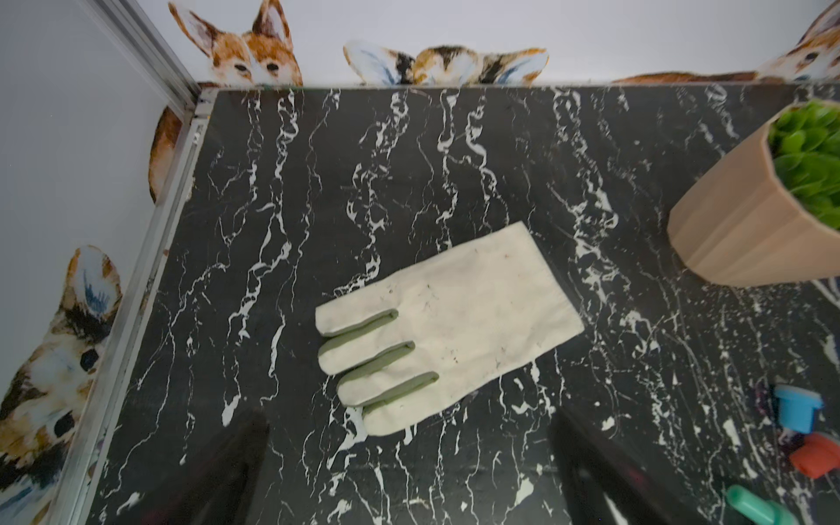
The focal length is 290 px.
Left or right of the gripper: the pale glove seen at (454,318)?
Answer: right
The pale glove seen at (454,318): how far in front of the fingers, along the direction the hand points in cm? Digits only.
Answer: 18
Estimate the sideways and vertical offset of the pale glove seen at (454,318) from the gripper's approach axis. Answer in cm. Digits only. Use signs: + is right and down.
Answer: [5, 10]
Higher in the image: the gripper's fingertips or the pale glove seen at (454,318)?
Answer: the pale glove seen at (454,318)
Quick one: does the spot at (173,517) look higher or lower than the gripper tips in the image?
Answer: lower
